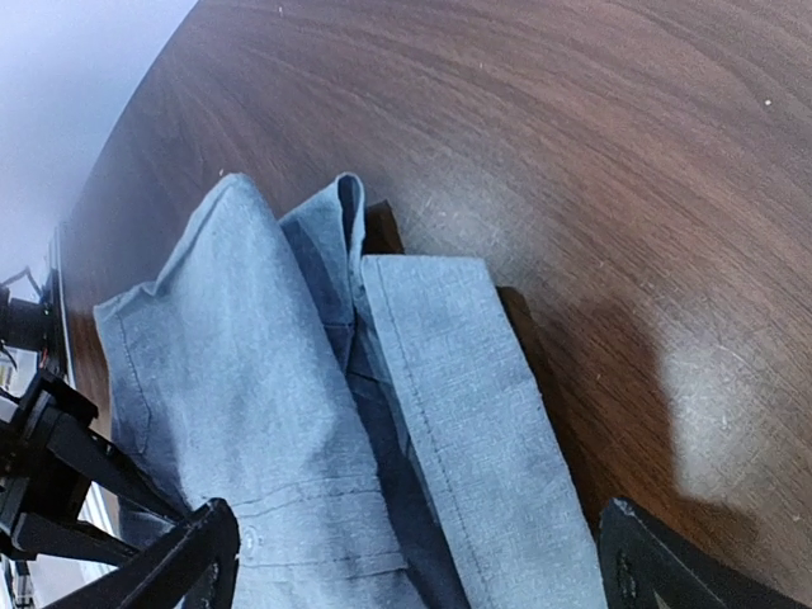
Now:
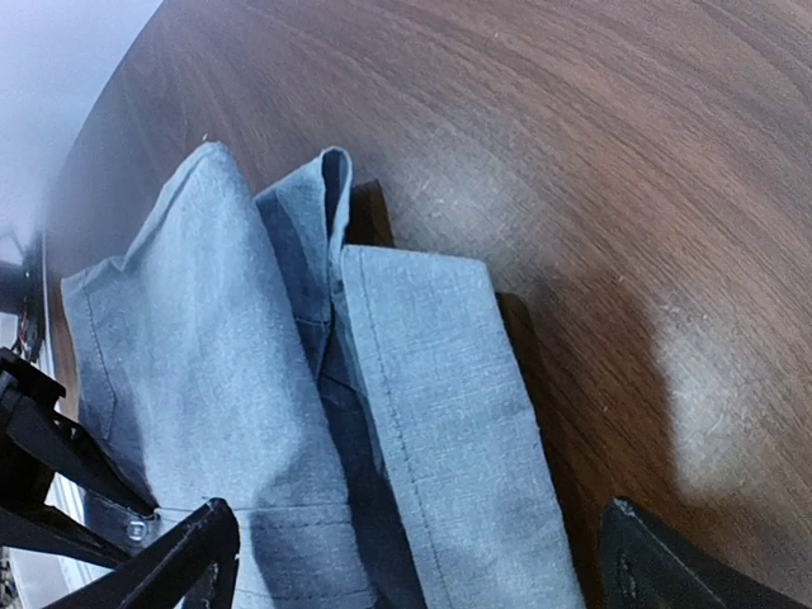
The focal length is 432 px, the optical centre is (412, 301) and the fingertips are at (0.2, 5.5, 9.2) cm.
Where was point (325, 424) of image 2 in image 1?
[354, 407]
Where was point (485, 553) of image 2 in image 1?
[504, 512]
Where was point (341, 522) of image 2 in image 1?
[373, 490]
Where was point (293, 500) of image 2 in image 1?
[329, 473]
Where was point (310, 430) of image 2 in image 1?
[341, 411]
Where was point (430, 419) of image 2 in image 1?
[447, 394]
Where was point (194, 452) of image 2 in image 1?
[233, 449]
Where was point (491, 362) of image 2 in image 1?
[495, 340]
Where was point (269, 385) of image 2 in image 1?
[303, 375]
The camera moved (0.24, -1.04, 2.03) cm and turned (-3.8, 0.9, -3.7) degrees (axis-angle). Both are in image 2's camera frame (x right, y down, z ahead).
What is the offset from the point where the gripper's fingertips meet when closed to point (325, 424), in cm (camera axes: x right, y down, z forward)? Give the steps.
Same point in image 1: (354, 407)
Lens distortion: small
Corrected for the turn = (354, 407) rotated by (3.8, -0.9, 3.7) degrees = (342, 373)
Shift in y = 373 - 424 = -51 px
Pixels from centre = 373 - 301 = 72 px
Depth = (focal length × move down - pixels from centre × move ahead) / shift = (432 × (-1.04) - 72 × 2.03) / (-51) = (-449.28 - 146.16) / (-51) = -595.44 / (-51) = 11.7 cm
Right of the camera ≈ -2.5 cm
Down from the camera ≈ 3.5 cm
Offset = (right, down, depth) - fingertips = (-2.5, 3.5, 11.7) - (0.2, 5.5, 9.2) = (-2.7, -2.0, 2.5) cm
Between the fingers? no
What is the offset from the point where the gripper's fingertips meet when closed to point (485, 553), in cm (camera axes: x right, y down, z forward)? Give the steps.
Same point in image 1: (504, 512)
Lens distortion: too large to triangulate
Depth ≈ 9.8 cm
Right of the camera ≈ 1.9 cm
Down from the camera ≈ 6.5 cm
Offset = (right, down, depth) - fingertips = (1.9, 6.5, 9.8) - (0.2, 5.5, 9.2) = (1.7, 1.0, 0.6) cm
Between the fingers? maybe
